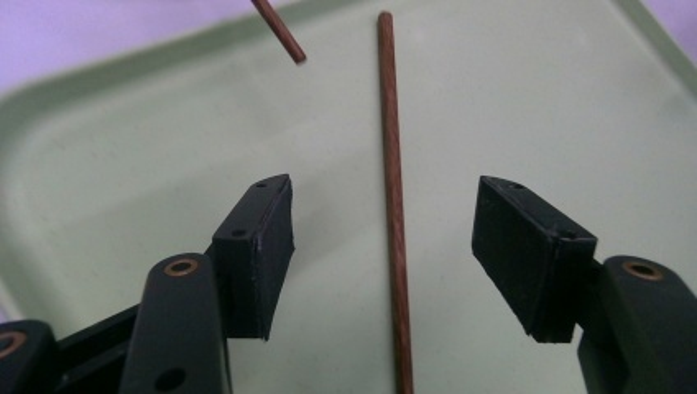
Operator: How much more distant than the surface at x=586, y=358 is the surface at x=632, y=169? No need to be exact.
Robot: roughly 14 cm
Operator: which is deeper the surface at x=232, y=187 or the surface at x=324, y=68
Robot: the surface at x=324, y=68
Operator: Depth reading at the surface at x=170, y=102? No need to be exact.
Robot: roughly 13 cm
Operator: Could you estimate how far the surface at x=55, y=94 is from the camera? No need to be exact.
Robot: roughly 11 cm
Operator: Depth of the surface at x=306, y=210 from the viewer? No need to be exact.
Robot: roughly 13 cm
